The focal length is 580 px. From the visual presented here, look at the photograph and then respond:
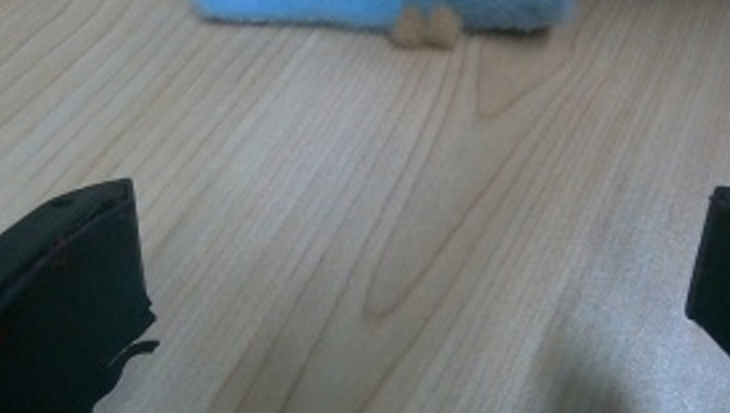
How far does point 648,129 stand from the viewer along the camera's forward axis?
5.54 inches

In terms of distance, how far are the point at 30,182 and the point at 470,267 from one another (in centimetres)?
10.7

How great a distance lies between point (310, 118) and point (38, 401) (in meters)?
0.09

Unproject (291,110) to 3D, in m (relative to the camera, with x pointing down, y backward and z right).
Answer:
(-0.025, -0.148, -0.019)

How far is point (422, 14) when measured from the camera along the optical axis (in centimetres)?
15.4

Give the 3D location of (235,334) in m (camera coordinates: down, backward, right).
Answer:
(0.026, -0.119, -0.026)

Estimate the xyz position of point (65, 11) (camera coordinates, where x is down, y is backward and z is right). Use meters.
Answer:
(-0.058, -0.170, -0.090)

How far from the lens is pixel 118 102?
0.15 meters

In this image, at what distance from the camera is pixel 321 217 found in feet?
0.43

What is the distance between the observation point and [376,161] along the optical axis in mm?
139

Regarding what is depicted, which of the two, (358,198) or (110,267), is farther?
(358,198)

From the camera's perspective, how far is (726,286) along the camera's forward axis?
3.30 inches

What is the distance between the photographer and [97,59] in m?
0.16

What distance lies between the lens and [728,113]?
142mm

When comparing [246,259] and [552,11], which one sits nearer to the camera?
[246,259]

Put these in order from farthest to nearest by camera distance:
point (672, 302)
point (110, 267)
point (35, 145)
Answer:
point (35, 145) → point (672, 302) → point (110, 267)

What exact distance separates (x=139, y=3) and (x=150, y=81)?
3.3 centimetres

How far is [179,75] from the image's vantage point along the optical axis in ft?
0.51

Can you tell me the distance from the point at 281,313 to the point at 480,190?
53 mm

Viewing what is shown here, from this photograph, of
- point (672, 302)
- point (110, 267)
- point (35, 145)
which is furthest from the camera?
point (35, 145)

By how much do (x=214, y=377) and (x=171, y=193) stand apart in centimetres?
4.6

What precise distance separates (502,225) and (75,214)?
0.09m

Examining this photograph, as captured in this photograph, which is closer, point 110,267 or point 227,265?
point 110,267
